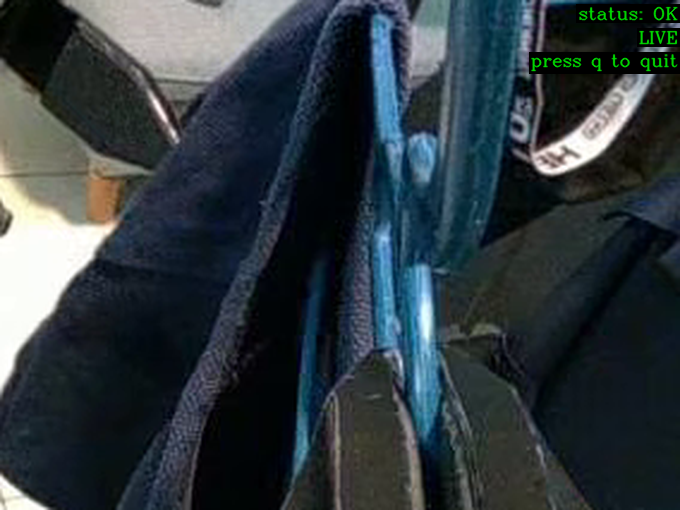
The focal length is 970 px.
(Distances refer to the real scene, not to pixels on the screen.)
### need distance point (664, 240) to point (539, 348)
10.1 centimetres

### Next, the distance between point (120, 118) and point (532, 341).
38.7 centimetres

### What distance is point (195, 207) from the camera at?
19.8 centimetres

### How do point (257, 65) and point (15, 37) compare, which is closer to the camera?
point (257, 65)

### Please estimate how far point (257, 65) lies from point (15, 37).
11.0 centimetres

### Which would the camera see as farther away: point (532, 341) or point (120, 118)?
point (532, 341)

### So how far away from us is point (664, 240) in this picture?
52.6 centimetres

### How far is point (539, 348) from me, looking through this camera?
58.2 centimetres

